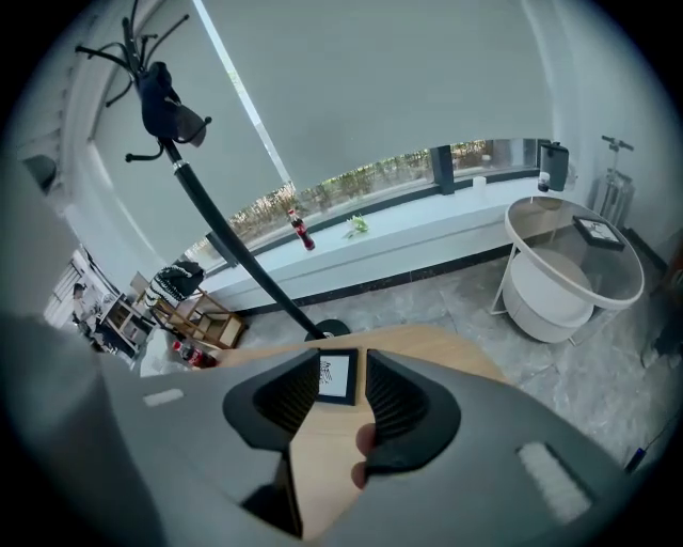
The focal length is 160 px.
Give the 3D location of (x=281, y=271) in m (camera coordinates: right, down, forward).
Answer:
(-0.387, -0.005, 0.954)

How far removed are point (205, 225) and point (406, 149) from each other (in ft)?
4.534

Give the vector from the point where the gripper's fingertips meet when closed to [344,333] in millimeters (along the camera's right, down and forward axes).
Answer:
(9, 301, 787)

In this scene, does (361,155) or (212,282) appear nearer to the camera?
(361,155)

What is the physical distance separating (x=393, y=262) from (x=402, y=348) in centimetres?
63.4

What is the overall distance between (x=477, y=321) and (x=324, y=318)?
2.915 feet

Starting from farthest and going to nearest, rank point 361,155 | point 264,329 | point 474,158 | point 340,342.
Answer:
point 264,329 > point 474,158 > point 361,155 > point 340,342

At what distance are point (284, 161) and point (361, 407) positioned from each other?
99.7 centimetres

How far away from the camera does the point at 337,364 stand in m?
0.318

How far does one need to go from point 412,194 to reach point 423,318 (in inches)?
28.63

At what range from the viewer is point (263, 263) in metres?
1.080

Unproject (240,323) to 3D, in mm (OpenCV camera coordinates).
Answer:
(-863, 423, 1178)

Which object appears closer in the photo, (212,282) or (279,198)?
(279,198)

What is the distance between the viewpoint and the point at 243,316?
139.7 centimetres

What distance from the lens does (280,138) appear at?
0.618 metres

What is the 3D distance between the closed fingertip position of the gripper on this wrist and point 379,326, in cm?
81.4

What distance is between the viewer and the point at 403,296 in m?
0.924

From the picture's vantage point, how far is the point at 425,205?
2.655 ft

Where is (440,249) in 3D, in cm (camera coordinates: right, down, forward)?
(52.4, -12.6, 79.2)

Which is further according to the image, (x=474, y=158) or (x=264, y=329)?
(x=264, y=329)

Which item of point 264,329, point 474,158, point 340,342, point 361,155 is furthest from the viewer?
point 264,329

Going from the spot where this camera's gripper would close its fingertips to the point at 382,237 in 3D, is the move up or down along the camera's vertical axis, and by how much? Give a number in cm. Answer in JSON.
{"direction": "up", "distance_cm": 22.4}

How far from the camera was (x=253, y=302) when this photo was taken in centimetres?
121.1

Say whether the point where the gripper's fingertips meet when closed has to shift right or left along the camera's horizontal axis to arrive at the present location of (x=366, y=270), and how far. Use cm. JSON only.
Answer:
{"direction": "right", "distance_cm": 14.0}

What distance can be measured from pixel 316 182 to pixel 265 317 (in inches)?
44.65

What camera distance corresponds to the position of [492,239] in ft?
2.354

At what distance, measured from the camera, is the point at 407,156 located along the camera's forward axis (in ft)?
2.608
